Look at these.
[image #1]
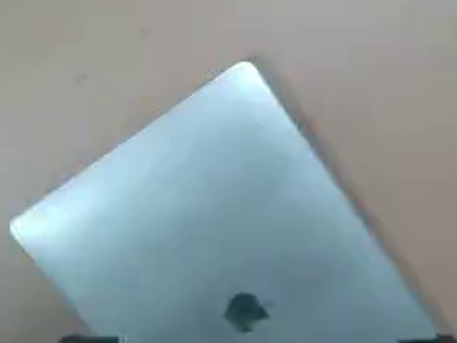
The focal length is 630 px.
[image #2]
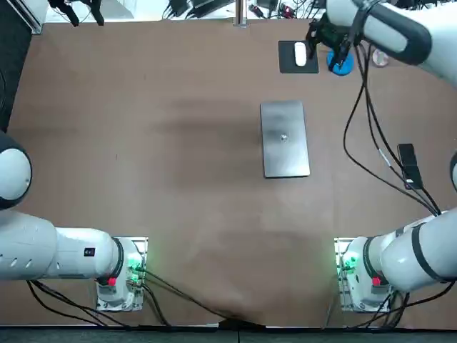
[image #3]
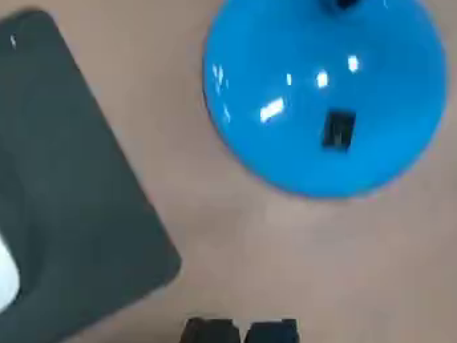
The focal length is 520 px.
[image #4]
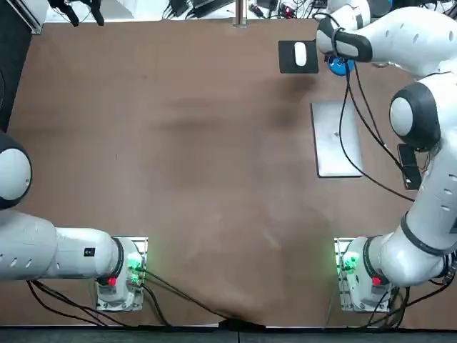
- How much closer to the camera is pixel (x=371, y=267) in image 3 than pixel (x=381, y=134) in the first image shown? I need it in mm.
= 161
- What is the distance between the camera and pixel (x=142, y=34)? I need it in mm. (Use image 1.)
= 442
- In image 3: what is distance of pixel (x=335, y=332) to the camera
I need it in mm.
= 279
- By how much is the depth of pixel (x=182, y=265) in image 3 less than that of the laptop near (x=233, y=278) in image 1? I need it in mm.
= 197
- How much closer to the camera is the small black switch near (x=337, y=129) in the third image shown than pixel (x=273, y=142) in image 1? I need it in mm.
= 194
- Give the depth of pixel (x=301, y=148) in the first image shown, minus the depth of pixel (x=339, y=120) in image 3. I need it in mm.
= 193
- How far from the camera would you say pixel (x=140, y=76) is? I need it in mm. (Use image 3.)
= 283
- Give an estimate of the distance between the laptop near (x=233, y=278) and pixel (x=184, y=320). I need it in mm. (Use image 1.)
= 51
